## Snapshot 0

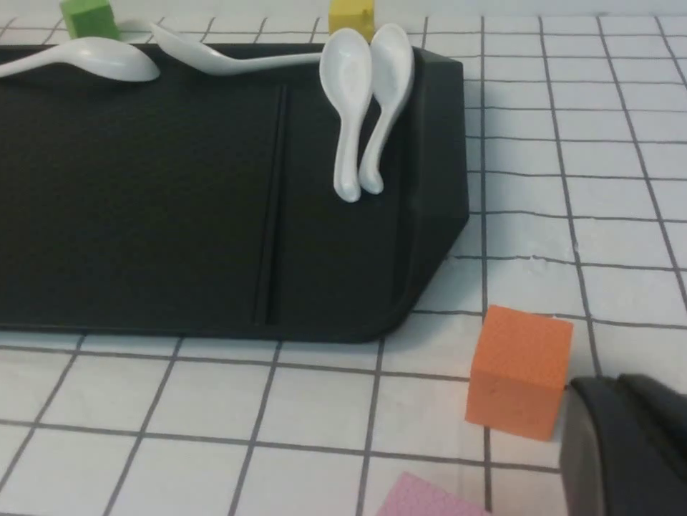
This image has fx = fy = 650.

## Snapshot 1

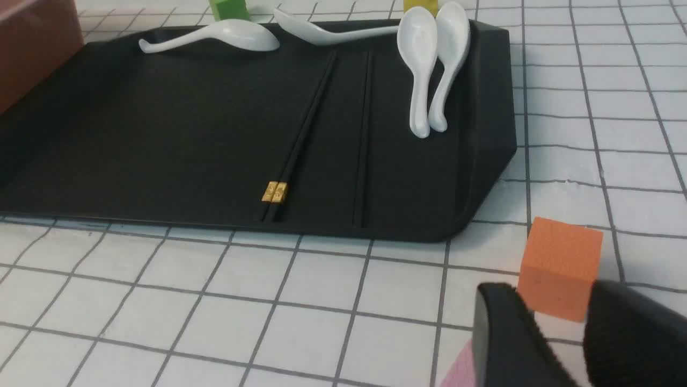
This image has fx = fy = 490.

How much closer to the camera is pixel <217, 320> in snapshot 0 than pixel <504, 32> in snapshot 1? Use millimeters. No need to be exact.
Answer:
109mm
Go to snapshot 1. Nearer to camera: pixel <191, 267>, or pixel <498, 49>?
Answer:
pixel <191, 267>
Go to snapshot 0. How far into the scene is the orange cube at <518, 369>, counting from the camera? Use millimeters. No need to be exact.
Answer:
236mm
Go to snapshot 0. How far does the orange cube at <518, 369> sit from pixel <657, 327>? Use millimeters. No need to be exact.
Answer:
101mm
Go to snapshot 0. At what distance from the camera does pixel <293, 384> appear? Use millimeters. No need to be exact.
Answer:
285mm
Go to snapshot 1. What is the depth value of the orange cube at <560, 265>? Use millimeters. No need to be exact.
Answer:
230mm
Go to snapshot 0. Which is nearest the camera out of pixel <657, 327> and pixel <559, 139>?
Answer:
pixel <657, 327>
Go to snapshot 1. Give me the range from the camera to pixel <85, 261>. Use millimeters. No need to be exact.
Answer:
327mm
